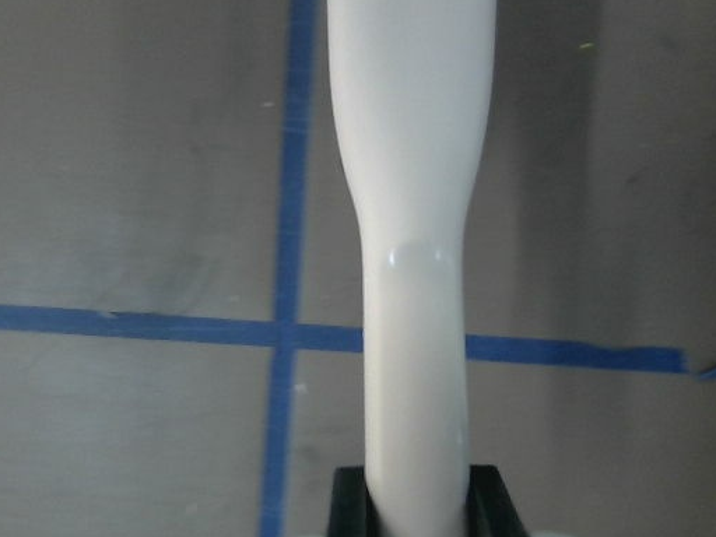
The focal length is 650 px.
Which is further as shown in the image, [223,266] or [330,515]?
[223,266]

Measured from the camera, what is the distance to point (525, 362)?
0.247m

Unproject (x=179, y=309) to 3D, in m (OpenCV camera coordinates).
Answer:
(-0.068, 0.016, 0.250)

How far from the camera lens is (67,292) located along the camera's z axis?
0.822 feet

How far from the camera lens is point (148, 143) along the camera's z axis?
0.240 meters

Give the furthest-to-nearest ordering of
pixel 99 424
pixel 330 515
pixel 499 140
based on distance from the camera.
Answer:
pixel 99 424
pixel 499 140
pixel 330 515

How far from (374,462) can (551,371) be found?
12.3 cm

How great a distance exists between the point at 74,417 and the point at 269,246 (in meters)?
0.105

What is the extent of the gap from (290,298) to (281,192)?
40 millimetres

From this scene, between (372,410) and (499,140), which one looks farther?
(499,140)

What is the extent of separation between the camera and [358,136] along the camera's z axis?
0.504 feet

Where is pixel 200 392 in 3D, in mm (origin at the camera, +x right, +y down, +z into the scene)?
(-62, 48, 255)

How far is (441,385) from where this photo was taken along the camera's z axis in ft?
0.475

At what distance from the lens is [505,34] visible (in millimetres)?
229

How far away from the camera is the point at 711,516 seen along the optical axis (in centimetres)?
25.4

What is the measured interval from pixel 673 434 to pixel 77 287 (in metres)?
0.237

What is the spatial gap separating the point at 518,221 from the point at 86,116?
0.163m

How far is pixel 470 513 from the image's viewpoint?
14.6 centimetres

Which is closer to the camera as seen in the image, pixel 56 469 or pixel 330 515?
pixel 330 515

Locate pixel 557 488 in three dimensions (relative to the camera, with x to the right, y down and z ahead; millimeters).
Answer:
(79, 87, 255)

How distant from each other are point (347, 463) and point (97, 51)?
0.181m

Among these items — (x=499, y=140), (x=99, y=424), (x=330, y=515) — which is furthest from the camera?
(x=99, y=424)

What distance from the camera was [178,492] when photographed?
0.859 ft
